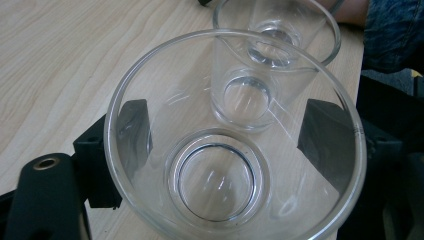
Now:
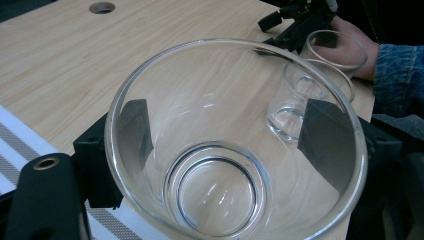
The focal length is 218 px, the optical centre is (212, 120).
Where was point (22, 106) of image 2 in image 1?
out of view
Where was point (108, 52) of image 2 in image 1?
out of view
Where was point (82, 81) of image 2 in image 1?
out of view
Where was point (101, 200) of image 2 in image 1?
on the gripper
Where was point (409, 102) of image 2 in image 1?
[410, 50]
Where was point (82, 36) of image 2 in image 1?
out of view
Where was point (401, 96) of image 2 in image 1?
[400, 42]
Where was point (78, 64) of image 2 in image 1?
out of view
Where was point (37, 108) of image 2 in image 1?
out of view
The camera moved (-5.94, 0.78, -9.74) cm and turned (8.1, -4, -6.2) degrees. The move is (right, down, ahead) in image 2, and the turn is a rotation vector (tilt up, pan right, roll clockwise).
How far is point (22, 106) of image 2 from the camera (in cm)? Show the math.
Match in image 1: out of view, so can't triangulate
Depth by eye ≈ 27.9 cm
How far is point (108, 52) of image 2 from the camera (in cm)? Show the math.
Match in image 1: out of view, so can't triangulate
Depth by eye ≈ 35.3 cm
